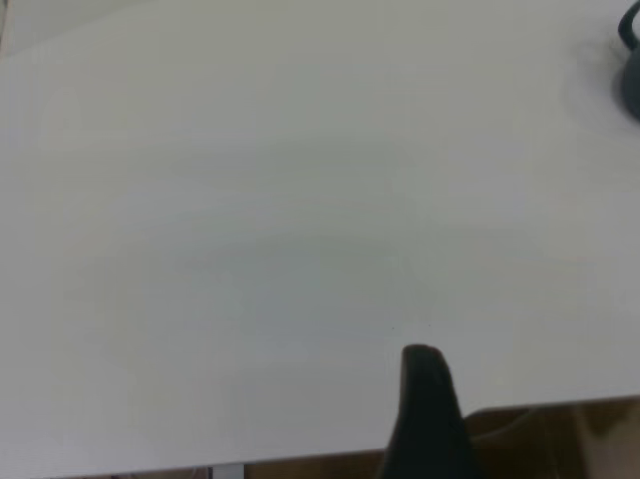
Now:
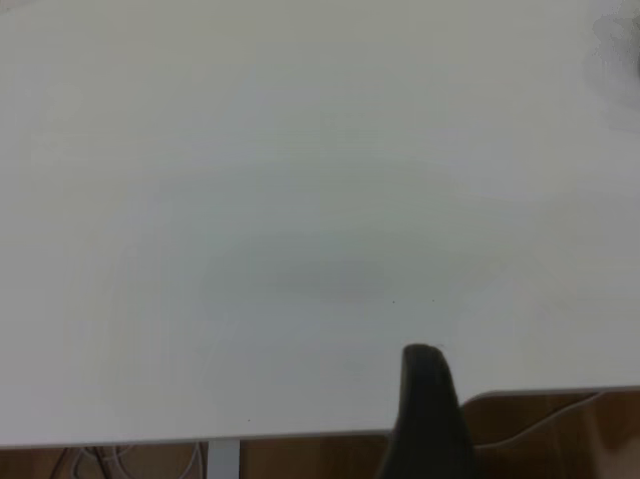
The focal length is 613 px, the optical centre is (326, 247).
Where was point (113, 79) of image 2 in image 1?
[116, 121]
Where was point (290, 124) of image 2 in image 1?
[287, 159]
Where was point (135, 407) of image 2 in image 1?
[160, 438]
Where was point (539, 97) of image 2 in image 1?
[519, 123]
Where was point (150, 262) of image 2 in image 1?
[164, 298]
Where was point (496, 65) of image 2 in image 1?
[478, 93]
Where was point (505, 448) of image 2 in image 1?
[498, 436]
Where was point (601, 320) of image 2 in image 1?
[585, 335]
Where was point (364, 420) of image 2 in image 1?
[373, 440]
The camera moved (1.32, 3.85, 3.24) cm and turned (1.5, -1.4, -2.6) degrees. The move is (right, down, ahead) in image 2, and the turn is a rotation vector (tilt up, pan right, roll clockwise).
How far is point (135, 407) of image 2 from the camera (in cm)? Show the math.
In image 1: (160, 438)
Lens distortion: small
Without the rotation = (160, 438) rotated by (-1.5, 1.4, 2.6) degrees = (166, 447)
Disparity in y = 447 − 407 = 40 px
Pixels from centre = 447 − 247 = 200 px
Depth = (focal length × move down − pixels from centre × move ahead) / disparity = (613 × 3.85 − 200 × 3.24) / 40 = (2360.05 − 648) / 40 = 1712.05 / 40 = 42.8 cm
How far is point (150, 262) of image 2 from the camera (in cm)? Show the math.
In image 1: (164, 298)
Lens distortion: small
Without the rotation = (164, 298) rotated by (-1.5, 1.4, 2.6) degrees = (177, 307)
Disparity in y = 307 − 262 = 45 px
Pixels from centre = 307 − 247 = 60 px
Depth = (focal length × move down − pixels from centre × move ahead) / disparity = (613 × 3.85 − 60 × 3.24) / 45 = (2360.05 − 194.4) / 45 = 2165.65 / 45 = 48.1 cm
